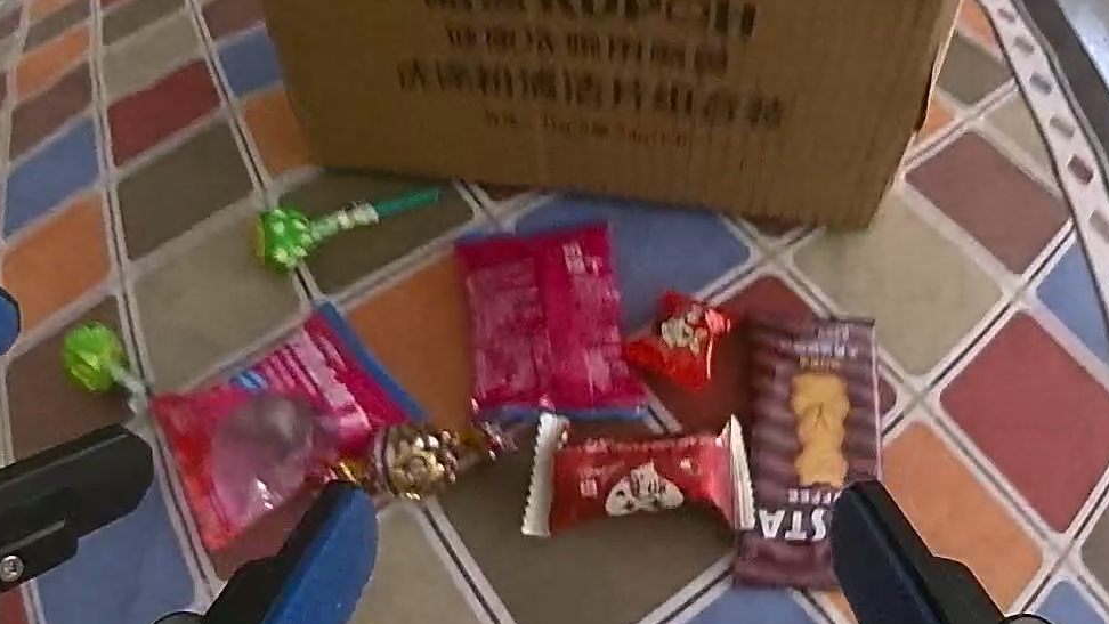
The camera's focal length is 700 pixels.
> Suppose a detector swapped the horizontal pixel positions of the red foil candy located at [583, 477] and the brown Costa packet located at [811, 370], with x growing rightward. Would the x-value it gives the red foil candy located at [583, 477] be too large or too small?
Too large.
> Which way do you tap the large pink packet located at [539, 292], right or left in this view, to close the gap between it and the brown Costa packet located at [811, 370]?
Right.
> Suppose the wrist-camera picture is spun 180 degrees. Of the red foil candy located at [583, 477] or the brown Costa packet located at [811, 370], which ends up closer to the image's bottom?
The brown Costa packet.
